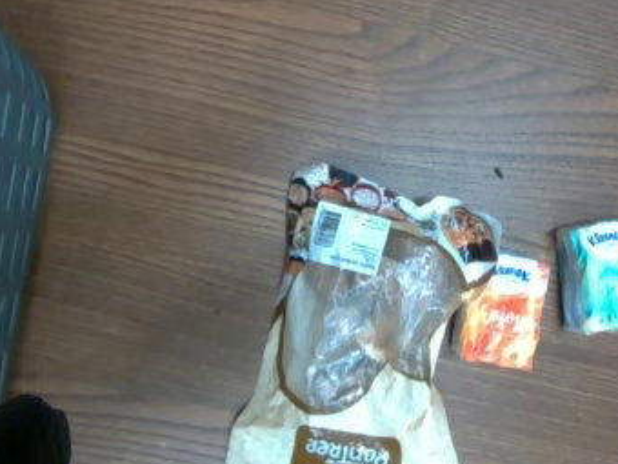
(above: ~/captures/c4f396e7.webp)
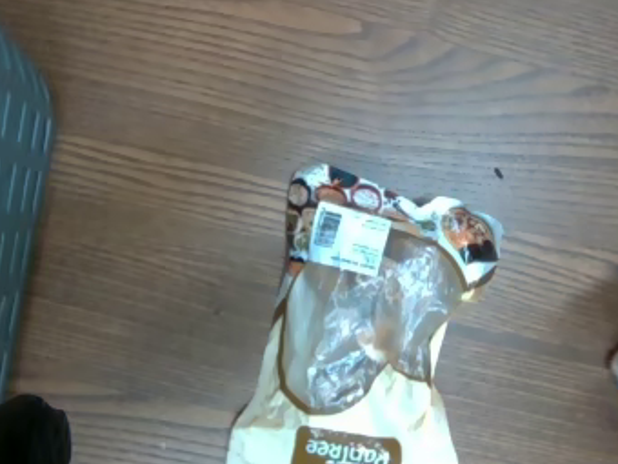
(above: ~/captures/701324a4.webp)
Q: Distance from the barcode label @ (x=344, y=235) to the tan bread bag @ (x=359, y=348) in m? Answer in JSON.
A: {"value_m": 0.072}
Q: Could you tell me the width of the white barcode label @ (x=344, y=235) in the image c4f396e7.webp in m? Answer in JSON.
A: {"value_m": 0.048}
